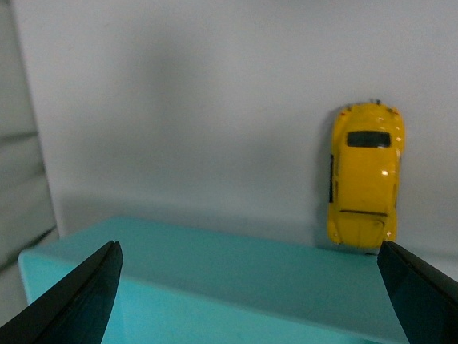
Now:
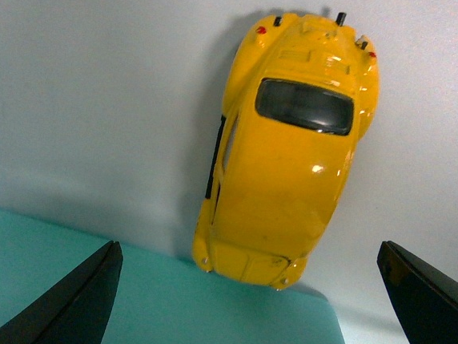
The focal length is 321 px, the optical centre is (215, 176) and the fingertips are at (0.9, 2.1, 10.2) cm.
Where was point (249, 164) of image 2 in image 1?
[349, 168]
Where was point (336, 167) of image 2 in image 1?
[390, 161]
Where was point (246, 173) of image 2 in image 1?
[348, 172]
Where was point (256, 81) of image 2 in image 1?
[345, 134]
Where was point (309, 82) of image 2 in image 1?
[368, 130]
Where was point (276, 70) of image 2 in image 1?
[353, 127]
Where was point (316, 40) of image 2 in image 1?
[368, 113]
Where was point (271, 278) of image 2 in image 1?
[376, 237]
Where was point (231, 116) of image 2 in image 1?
[336, 152]
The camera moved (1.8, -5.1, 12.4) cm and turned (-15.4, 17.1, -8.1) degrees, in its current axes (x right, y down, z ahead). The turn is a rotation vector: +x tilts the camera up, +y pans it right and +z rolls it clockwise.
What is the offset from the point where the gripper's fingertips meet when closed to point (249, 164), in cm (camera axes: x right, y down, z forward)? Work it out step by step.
Same point in image 1: (349, 168)
Lens distortion: small
Without the rotation = (349, 168) rotated by (15.4, -17.1, 8.1) degrees = (255, 95)
Parallax in y = 95 - 164 = -69 px
Pixels from centre = 95 - 176 = -81 px
Depth = (focal length * move down - pixels from centre * move ahead) / parallax = (321 * (-5.1) - (-81) * 12.4) / (-69) = (-1637.1 - (-1004.4)) / (-69) = -632.7 / (-69) = 9.2 cm
Right of the camera = (x - centre x) * depth / focal length = (249 - 215) * 9.2 / 321 = 1.0 cm
Down from the camera = (y - centre y) * depth / focal length = (164 - 176) * 9.2 / 321 = -0.3 cm
Offset = (right, down, depth) - fingertips = (1.0, -0.3, 9.2) - (0.9, 2.1, 10.2) = (0.1, -2.4, -1.0) cm
Would the fingertips close on that exact spot? no
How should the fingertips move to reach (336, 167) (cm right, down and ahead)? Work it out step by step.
Same point in image 1: (390, 161)
Lens distortion: small
Without the rotation = (390, 161) rotated by (15.4, -17.1, 8.1) degrees = (290, 95)
Parallax in y = 95 - 167 = -72 px
Pixels from centre = 95 - 176 = -81 px
Depth = (focal length * move down - pixels from centre * move ahead) / parallax = (321 * (-5.1) - (-81) * 12.4) / (-72) = (-1637.1 - (-1004.4)) / (-72) = -632.7 / (-72) = 8.8 cm
Right of the camera = (x - centre x) * depth / focal length = (336 - 215) * 8.8 / 321 = 3.3 cm
Down from the camera = (y - centre y) * depth / focal length = (167 - 176) * 8.8 / 321 = -0.2 cm
Offset = (right, down, depth) - fingertips = (3.3, -0.2, 8.8) - (0.9, 2.1, 10.2) = (2.4, -2.3, -1.4) cm
Would the fingertips close on that exact spot? no
